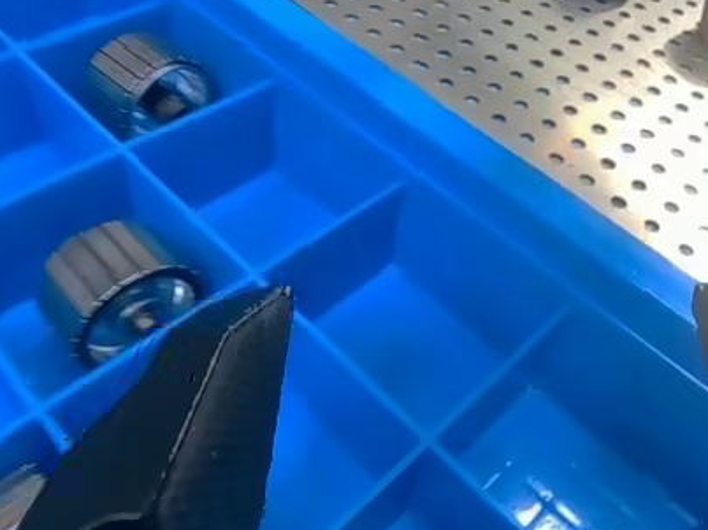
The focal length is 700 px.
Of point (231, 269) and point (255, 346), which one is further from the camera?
point (231, 269)

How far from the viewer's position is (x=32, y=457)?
0.456ft

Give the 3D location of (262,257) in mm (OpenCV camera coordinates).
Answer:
(-26, -3, 207)

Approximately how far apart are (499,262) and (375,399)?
1.95 inches

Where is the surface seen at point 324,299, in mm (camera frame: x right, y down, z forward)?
(-8, 9, 188)

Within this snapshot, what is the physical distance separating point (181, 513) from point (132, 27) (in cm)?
19.5

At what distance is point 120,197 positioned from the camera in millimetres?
189

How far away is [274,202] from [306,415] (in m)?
0.075

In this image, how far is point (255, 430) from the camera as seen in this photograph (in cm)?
8.8

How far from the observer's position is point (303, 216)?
217 mm

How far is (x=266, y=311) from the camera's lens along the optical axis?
0.094 meters

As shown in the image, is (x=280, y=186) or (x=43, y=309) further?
(x=280, y=186)

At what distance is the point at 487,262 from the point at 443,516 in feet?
0.205

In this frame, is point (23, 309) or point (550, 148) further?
point (550, 148)

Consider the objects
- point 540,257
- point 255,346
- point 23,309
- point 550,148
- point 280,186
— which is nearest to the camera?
point 255,346

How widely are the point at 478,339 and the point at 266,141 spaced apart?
90 mm

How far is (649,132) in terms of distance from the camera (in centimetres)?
27.1

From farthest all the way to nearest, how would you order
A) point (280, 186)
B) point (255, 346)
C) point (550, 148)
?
point (550, 148)
point (280, 186)
point (255, 346)

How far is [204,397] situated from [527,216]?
0.344ft

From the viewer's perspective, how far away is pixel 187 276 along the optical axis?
0.561ft

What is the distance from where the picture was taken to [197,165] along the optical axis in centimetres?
20.5

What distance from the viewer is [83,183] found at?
0.181 meters

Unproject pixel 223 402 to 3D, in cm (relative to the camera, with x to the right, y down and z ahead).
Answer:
(-1.4, 1.5, 7.7)
